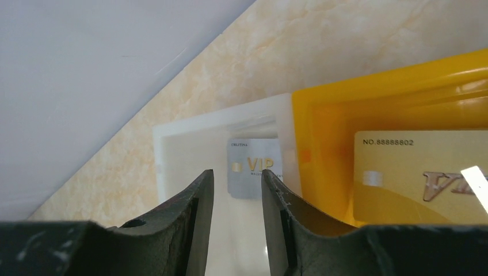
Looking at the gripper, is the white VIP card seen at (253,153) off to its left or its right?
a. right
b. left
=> a.
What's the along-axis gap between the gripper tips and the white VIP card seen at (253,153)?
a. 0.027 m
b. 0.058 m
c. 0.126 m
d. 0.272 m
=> b.
